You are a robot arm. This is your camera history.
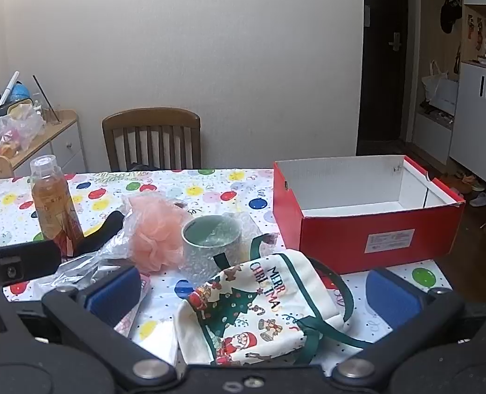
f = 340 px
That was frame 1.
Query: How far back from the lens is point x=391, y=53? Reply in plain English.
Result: Maybe 9.3 ft.
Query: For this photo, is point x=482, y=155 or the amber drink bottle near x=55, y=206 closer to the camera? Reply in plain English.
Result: The closer one is the amber drink bottle near x=55, y=206.
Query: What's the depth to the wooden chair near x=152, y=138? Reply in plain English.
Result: About 4.9 ft from the camera.
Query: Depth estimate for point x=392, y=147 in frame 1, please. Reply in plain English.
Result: 10.1 ft.
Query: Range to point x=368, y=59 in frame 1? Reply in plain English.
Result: Maybe 9.4 ft.
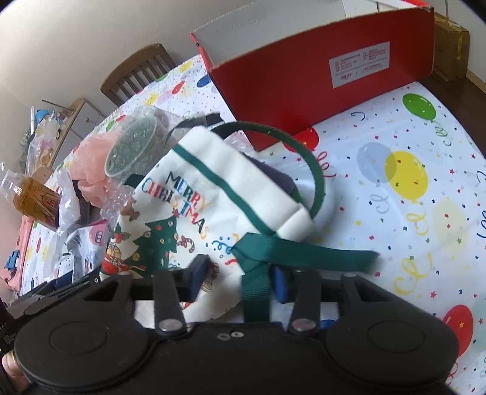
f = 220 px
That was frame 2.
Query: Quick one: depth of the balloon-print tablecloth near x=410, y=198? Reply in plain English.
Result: Somewhere near 0.5 ft.
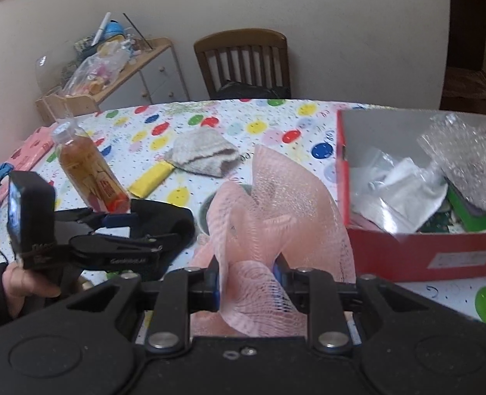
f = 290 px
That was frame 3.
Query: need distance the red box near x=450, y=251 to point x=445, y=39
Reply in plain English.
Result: They're about 3.9 ft apart.
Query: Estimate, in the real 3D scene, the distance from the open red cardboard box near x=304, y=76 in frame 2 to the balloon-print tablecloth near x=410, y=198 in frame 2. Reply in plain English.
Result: It comes to 0.5 ft.
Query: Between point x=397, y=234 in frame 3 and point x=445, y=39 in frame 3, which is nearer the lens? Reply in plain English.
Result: Point x=397, y=234 in frame 3 is nearer.
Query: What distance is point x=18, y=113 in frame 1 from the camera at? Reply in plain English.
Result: Point x=18, y=113 in frame 1 sits about 3.4 ft away.
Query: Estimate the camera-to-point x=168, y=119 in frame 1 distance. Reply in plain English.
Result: The camera is 4.6 ft from point x=168, y=119 in frame 1.
